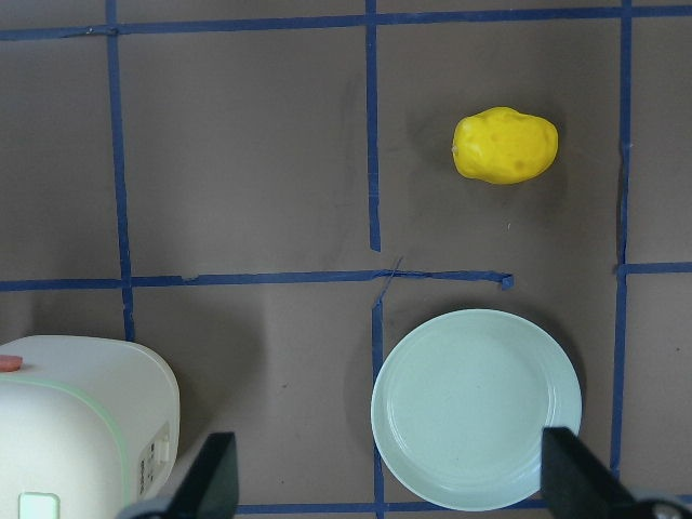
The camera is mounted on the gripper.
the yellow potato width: 9.1 centimeters.
